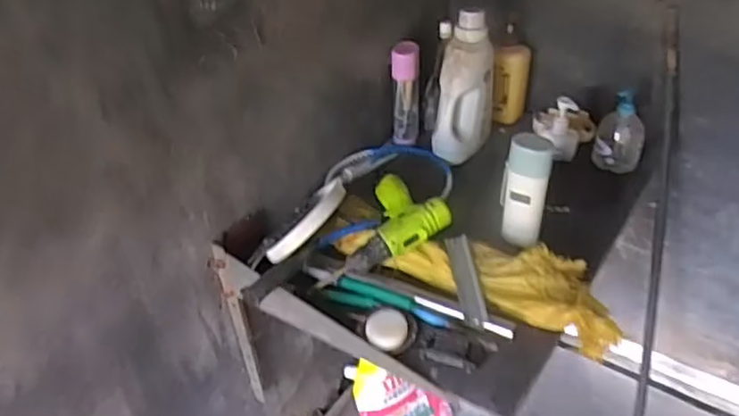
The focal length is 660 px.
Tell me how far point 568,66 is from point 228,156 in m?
0.713

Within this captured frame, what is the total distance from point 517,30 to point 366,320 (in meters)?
0.665

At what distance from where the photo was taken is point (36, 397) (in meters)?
0.831

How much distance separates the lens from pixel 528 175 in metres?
1.001

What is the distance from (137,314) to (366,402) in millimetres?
615

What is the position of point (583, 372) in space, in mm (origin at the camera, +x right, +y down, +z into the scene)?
(466, 359, 1433)

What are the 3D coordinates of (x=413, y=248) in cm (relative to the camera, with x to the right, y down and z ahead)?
(6.8, 6.2, 101.1)

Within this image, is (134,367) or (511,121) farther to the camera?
(511,121)

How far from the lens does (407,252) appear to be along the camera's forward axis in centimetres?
101.3

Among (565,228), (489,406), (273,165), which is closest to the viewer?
(489,406)

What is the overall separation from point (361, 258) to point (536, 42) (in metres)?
0.611

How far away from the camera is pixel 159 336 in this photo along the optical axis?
0.978 m

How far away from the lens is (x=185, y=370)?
1.054 metres

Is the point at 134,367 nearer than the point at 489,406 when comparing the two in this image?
No

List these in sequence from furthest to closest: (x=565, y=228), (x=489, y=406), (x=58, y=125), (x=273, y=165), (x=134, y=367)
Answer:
(x=565, y=228) → (x=273, y=165) → (x=134, y=367) → (x=489, y=406) → (x=58, y=125)

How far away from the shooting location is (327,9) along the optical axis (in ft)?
3.461

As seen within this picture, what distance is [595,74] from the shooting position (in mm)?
1277

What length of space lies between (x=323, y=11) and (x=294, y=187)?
11.53 inches

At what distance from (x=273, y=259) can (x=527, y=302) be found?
0.377 metres

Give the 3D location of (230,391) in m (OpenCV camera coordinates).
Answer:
(-0.247, 0.327, 1.172)

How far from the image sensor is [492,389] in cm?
87.0

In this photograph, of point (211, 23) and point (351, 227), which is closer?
point (211, 23)

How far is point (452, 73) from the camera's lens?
3.888ft
